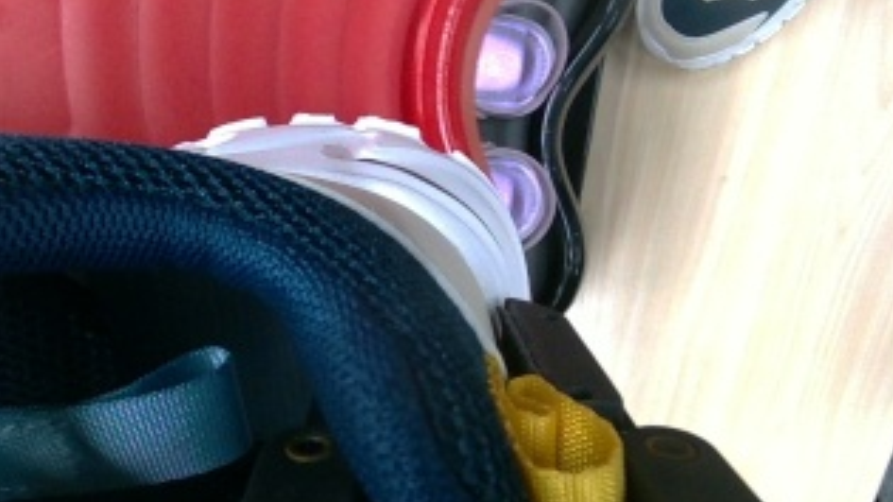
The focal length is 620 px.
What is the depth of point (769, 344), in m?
0.435
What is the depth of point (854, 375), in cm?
42.1
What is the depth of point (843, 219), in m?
0.405
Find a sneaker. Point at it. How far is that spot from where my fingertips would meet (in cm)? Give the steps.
Where the fingertips would meet: at (450, 353), depth ≈ 11.4 cm
Sneaker: at (712, 12), depth ≈ 36.7 cm
Forward = object depth - fingertip depth = 36.7 - 11.4 = 25.3 cm
Right of the fingertips ≈ 18.0 cm
Down from the fingertips ≈ -18.7 cm
Straight-line distance = √(forward² + right² + down²) = √(25.3² + 18.0² + (-18.7)²) = 36.2 cm
